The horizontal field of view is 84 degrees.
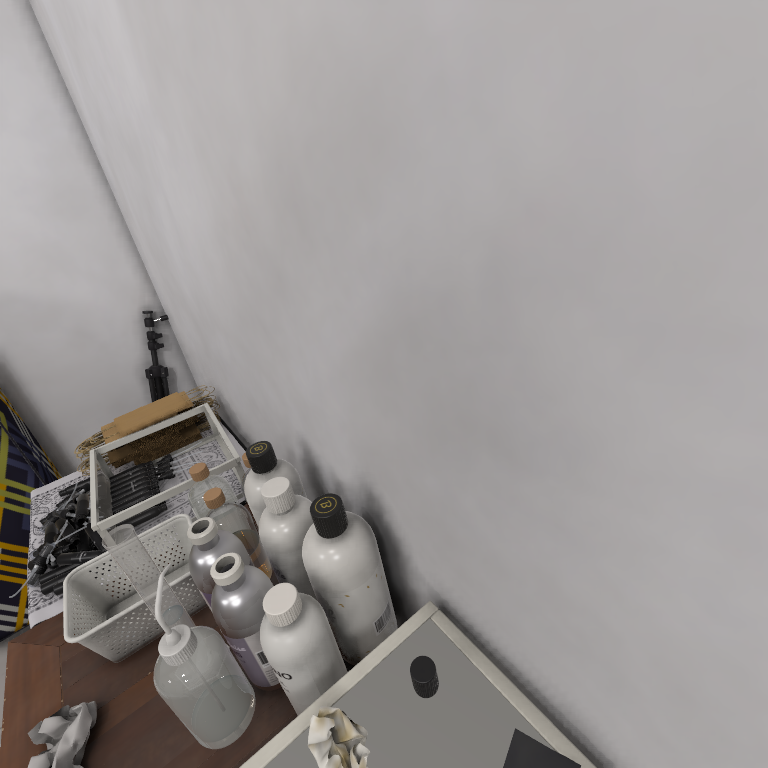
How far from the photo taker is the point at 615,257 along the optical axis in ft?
0.540

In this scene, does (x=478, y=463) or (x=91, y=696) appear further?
(x=91, y=696)

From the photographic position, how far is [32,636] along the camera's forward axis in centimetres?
65.6

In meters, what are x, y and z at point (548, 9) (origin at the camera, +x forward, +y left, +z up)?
(0.148, -0.057, 0.129)

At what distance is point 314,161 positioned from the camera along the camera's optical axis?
30.3cm

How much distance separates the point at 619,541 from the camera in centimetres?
22.3

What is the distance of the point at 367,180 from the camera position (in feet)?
0.868

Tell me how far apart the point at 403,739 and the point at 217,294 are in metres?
0.656

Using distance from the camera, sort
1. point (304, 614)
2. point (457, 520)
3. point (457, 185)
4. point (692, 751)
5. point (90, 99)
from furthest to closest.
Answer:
point (90, 99)
point (304, 614)
point (457, 520)
point (692, 751)
point (457, 185)

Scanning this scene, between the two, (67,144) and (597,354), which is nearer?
(597,354)

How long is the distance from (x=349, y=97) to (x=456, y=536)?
1.089ft

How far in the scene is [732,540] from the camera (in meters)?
0.174

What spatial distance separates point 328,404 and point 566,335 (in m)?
0.328

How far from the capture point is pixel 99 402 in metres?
1.252

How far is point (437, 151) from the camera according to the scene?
0.695 ft

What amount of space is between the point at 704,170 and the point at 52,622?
0.934 metres

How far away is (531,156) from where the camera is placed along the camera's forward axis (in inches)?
6.87

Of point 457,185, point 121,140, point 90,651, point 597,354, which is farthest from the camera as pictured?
point 121,140

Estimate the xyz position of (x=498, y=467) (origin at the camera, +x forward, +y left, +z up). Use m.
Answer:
(0.280, -0.075, -0.055)

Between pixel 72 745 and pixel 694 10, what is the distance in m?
0.777

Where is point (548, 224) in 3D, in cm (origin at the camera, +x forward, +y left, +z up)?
(18.1, -7.0, 6.8)

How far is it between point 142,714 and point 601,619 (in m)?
0.580

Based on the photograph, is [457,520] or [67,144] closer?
[457,520]
